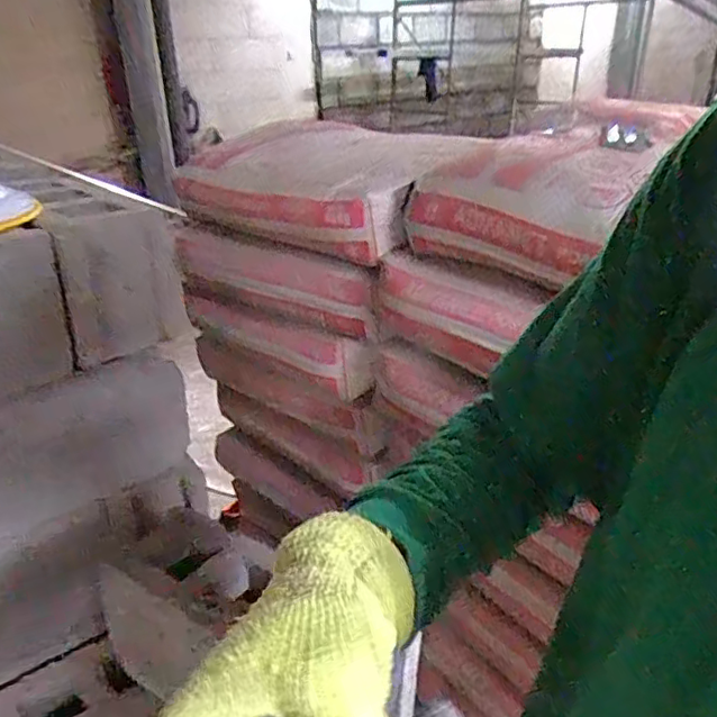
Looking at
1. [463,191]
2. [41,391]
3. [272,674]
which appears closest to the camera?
[272,674]

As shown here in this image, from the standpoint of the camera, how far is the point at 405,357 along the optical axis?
2.748ft

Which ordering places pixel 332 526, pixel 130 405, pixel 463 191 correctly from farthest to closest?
pixel 130 405 → pixel 463 191 → pixel 332 526

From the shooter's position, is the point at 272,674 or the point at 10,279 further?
the point at 10,279

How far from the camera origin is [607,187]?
0.658 meters

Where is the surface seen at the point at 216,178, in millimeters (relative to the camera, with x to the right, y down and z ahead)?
(-232, -295, 1051)

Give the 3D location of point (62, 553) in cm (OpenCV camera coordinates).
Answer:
(-41.9, 27.6, 90.3)

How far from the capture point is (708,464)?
23.4cm

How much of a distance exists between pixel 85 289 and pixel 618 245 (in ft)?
2.259

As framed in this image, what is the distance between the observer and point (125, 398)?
90.9 cm

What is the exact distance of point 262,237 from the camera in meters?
1.006

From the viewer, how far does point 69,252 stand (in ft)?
2.562

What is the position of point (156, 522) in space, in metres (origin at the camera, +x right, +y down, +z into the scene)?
(-0.292, 0.237, 0.924)

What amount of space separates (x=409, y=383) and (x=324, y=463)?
0.349 m

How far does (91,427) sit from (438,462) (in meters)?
0.663

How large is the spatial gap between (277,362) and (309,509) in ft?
1.012

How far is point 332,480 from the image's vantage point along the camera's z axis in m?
1.126

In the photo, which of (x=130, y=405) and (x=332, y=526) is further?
(x=130, y=405)

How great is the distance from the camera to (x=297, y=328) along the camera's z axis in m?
1.012

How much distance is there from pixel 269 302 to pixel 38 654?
2.028ft

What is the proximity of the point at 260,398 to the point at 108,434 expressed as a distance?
0.956 feet

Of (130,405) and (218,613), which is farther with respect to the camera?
(130,405)

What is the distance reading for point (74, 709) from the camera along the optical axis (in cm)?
85.1
